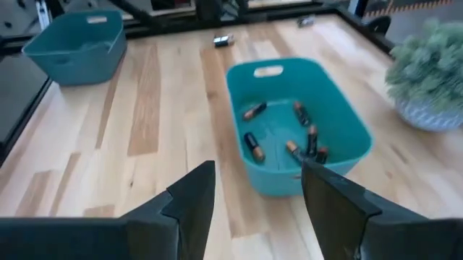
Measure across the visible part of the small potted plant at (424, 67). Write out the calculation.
Physical size ≈ 14.8 cm
Edges: (424, 26), (424, 129)
Apparent size = 129 − 26 = 103 px
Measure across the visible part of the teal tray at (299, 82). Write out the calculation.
Physical size ≈ 16.8 cm
Edges: (236, 135), (356, 114)
Apparent size = √((356 − 236)² + (135 − 114)²) = 122 px
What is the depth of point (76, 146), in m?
0.367
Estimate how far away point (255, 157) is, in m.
0.330
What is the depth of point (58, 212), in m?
0.293
